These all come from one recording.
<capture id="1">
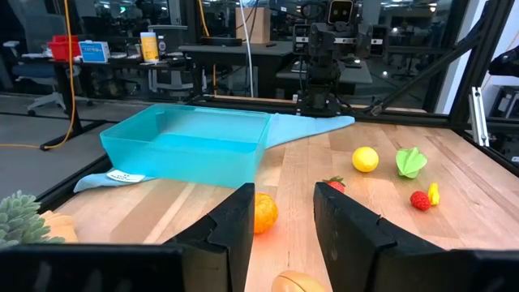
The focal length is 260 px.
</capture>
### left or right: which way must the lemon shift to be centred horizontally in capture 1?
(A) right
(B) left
B

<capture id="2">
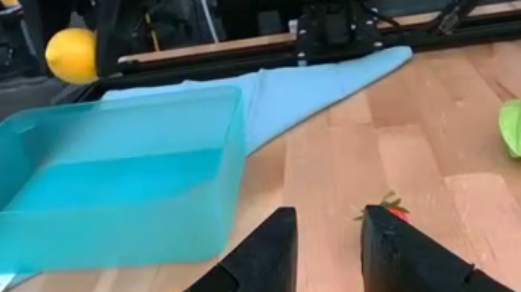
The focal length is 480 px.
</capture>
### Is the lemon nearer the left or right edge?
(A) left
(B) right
A

